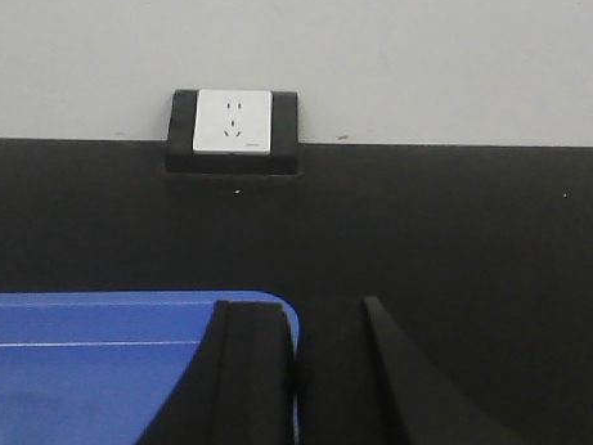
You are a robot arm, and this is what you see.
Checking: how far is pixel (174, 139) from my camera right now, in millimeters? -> 705 mm.
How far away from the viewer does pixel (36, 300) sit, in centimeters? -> 46.4 cm.
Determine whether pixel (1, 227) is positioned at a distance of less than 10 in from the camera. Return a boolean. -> False
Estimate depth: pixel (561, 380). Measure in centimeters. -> 45.1 cm.
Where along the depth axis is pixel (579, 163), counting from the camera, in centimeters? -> 73.4 cm.
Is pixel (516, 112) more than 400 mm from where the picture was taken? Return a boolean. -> True
